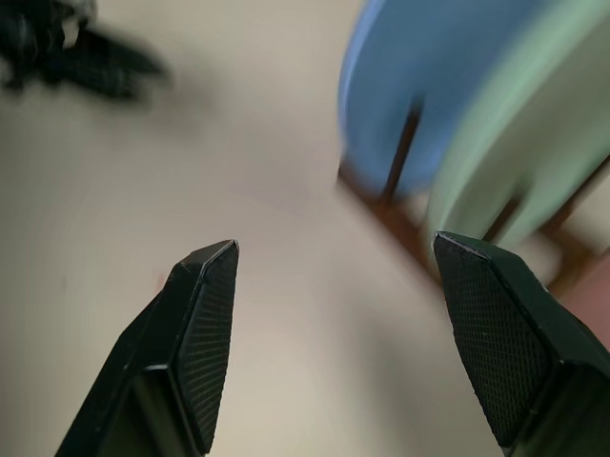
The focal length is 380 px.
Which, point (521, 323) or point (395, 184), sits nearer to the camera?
point (521, 323)

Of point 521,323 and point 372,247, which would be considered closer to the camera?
point 521,323

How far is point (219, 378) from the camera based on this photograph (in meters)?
0.080

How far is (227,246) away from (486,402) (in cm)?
6.6

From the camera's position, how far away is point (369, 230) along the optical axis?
275mm

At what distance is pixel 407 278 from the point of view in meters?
0.252

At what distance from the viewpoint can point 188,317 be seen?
65 mm

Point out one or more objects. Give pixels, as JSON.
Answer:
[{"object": "blue plate", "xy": [428, 85]}]

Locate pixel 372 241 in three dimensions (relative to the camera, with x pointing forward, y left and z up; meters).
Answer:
(0.270, -0.052, -0.010)

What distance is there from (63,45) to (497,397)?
11.89 inches

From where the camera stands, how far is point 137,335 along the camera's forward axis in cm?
6.3

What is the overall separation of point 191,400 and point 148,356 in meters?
0.012

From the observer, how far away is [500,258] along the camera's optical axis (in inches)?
2.99

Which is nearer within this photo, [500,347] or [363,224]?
[500,347]

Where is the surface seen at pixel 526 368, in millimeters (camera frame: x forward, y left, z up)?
(63, -38, -24)

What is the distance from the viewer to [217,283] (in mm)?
80

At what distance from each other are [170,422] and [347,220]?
0.229 m

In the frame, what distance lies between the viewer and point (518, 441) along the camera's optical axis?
0.216 feet
